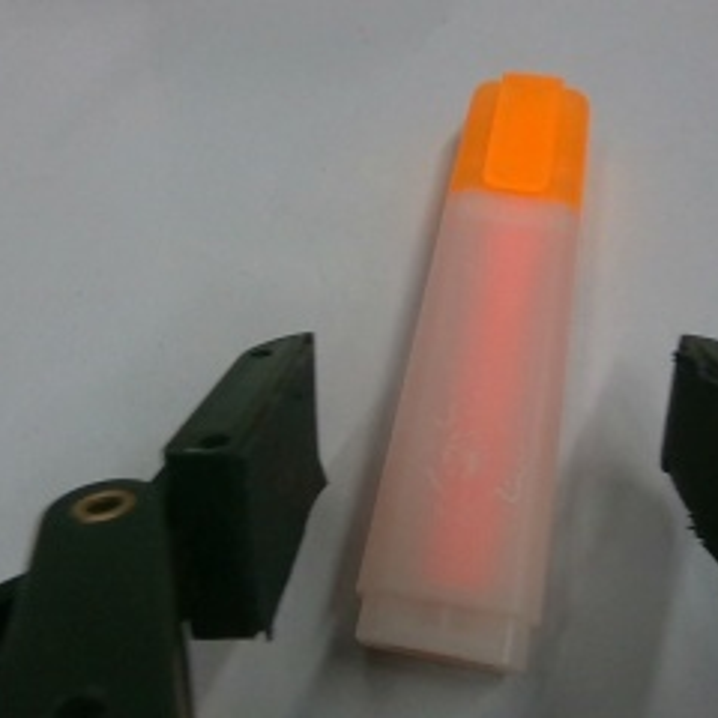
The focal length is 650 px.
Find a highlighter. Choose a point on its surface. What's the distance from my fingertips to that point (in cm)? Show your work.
Where the fingertips would meet: pixel (489, 402), depth ~ 11.4 cm
Highlighter: pixel (462, 516), depth ~ 9.1 cm
Forward = object depth - fingertip depth = 9.1 - 11.4 = -2.3 cm
Right of the fingertips ~ -0.6 cm
Down from the fingertips ~ 1.4 cm
Distance = sqrt(forward**2 + right**2 + down**2) = sqrt((-2.3)**2 + (-0.6)**2 + 1.4**2) = 2.8 cm
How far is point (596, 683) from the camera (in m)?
0.095
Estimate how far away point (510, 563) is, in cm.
9.1
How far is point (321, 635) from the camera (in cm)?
9.9
